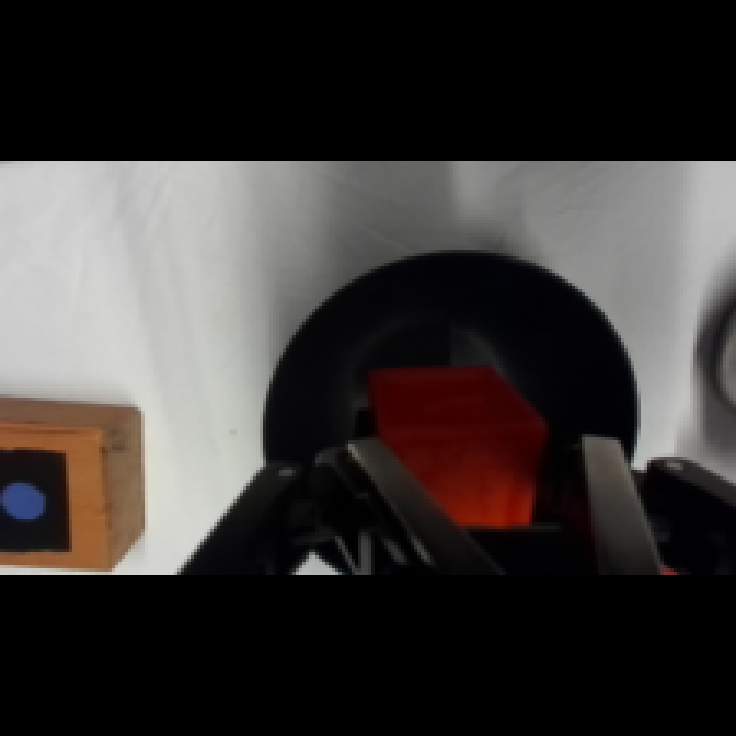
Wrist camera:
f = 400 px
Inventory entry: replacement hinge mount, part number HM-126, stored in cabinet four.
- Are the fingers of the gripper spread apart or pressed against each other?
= The fingers of the gripper are spread apart.
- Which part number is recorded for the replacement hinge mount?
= The recorded part number is HM-126.
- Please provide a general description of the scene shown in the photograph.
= A gripper with two metallic fingers is positioned around a red block above a round black dish on a white surface. A wooden block bearing a black square with a blue dot stands to the left, and part of a rounded object is visible at the right edge.
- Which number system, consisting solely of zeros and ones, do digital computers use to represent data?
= The binary system
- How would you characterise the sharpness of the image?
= Somewhat soft and blurry
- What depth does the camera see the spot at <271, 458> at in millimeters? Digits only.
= 186
